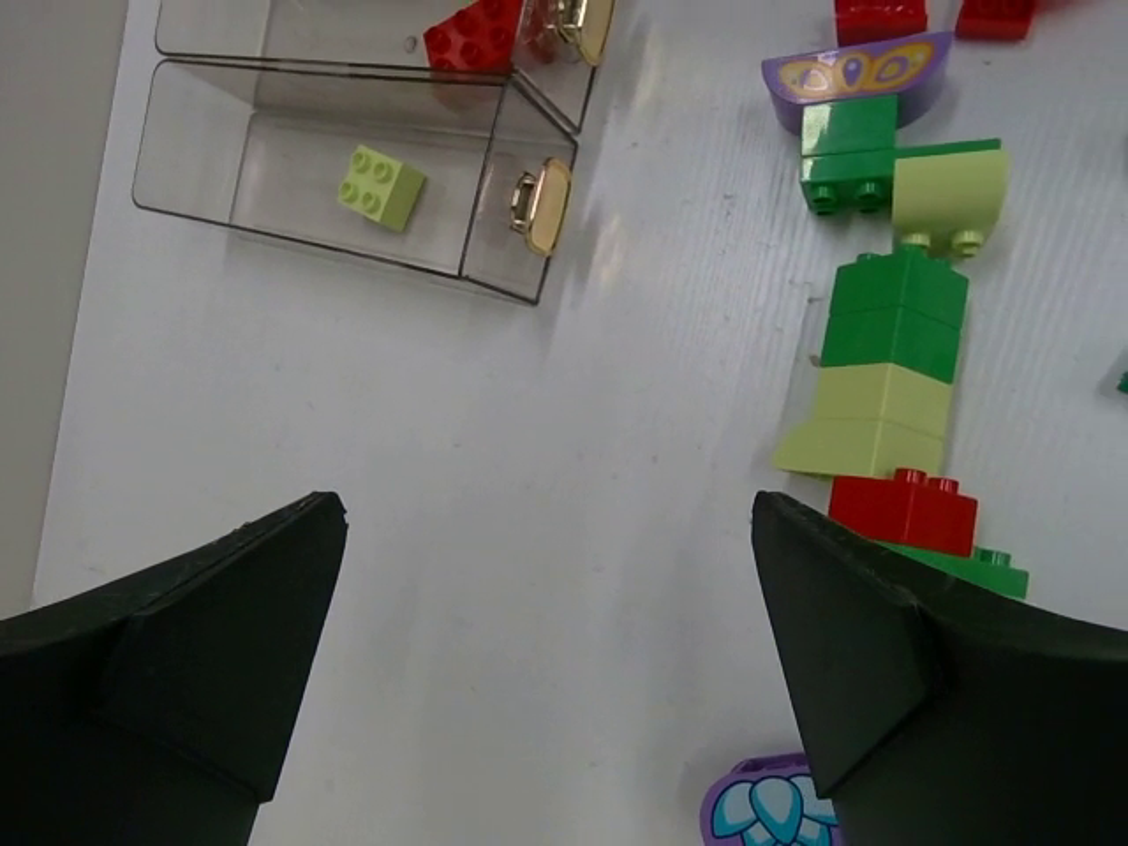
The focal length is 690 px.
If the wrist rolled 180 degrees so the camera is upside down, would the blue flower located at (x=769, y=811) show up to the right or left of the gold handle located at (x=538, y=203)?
Left.
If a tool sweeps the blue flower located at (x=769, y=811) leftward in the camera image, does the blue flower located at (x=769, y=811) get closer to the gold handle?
Yes.
